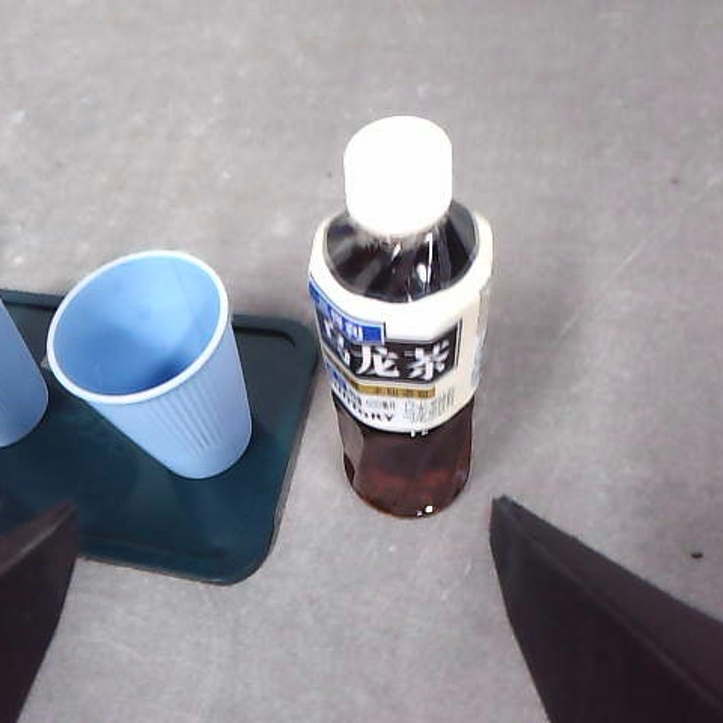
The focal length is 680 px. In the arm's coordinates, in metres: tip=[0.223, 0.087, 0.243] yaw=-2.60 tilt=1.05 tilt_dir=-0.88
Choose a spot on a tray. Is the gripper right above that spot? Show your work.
Tray: pixel (152, 514)
Where the gripper would land: below the picture
Offset right in the picture ≈ -0.123 m
Offset up in the picture ≈ 0.106 m
Picture right, in the arm's axes = (cos(yaw), sin(yaw)) = (cos(-2.60), sin(-2.60)) = (-0.857, -0.516)
Picture up, in the arm's axes = (-sin(yaw), cos(yaw)) = (0.516, -0.857)
Move = offset right × picture right + offset up × picture up = -0.123 × (-0.857, -0.516) + 0.106 × (0.516, -0.857) = (0.160, -0.027) m
Target = tip + move = (0.223, 0.087) + (0.160, -0.027) = (0.383, 0.060) m
Length of the move = √(0.160² + (-0.027)²) = 0.162 m
Lined up (within 0.02 m)? 0.162 ≥ 0.02, so no
